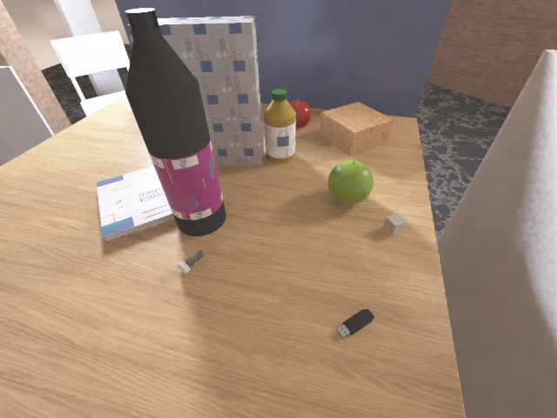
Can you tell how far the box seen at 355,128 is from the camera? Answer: 24.3 inches.
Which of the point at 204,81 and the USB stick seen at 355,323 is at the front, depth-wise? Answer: The USB stick seen at 355,323.
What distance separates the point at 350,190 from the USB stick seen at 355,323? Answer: 8.6 inches.
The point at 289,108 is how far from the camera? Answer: 22.2 inches.
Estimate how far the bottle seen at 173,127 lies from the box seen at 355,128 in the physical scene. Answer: 16.3 inches.
